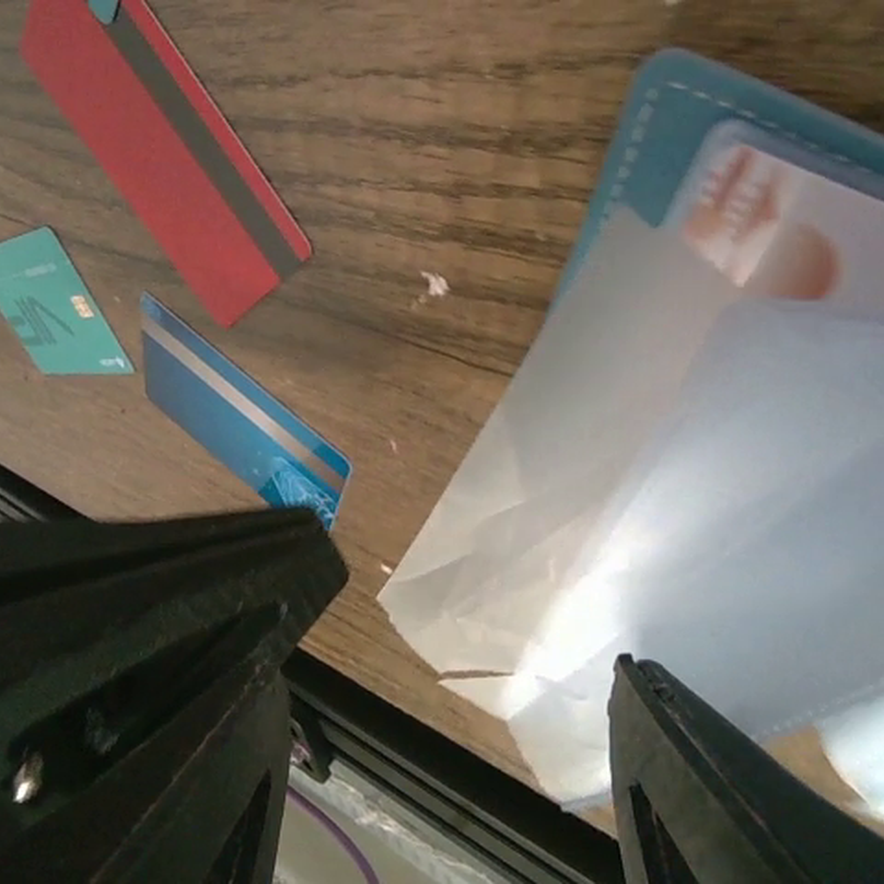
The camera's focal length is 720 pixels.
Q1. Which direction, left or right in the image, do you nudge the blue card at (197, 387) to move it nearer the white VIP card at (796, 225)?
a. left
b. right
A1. b

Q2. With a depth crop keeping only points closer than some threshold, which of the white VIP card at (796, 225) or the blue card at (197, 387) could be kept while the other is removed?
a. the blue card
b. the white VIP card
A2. b

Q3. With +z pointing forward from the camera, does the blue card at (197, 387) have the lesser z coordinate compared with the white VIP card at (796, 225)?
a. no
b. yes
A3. a

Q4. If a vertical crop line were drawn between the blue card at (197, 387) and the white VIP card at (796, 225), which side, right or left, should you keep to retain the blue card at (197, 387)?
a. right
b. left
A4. b

